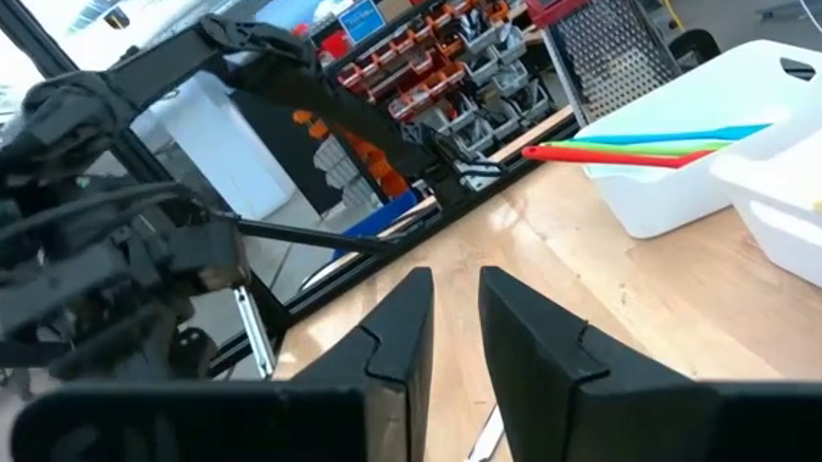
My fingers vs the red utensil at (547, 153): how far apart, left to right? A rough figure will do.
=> Right 0.13 m.
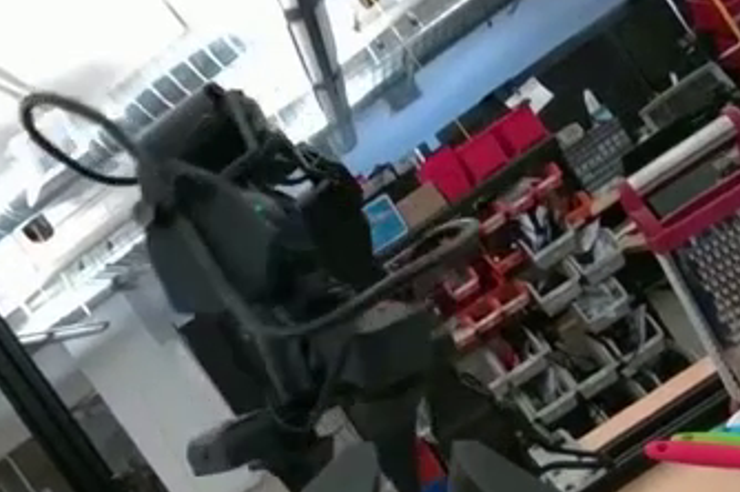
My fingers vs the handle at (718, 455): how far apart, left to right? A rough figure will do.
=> Right 0.22 m.
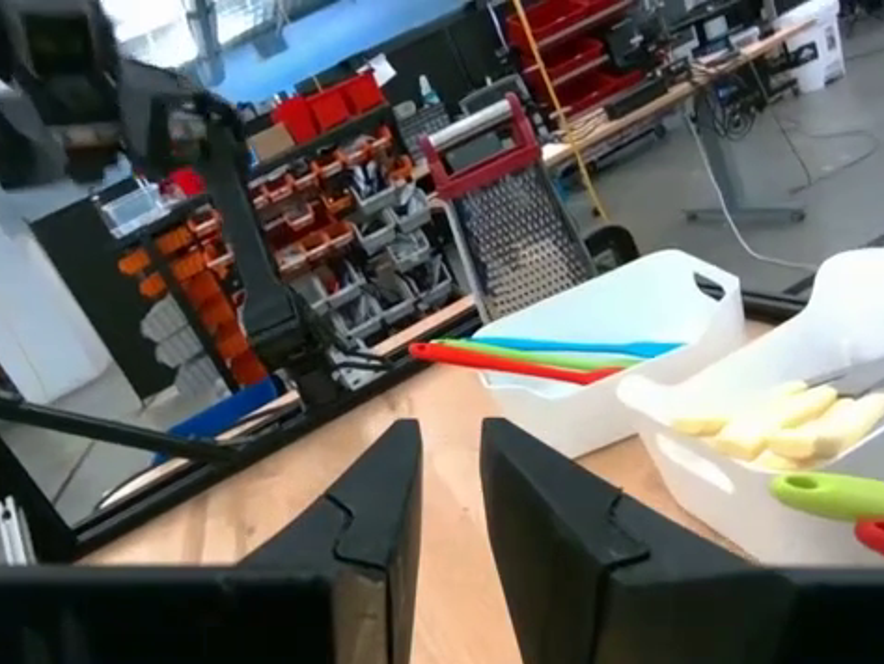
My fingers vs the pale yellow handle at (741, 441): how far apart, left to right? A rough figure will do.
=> Right 0.15 m.
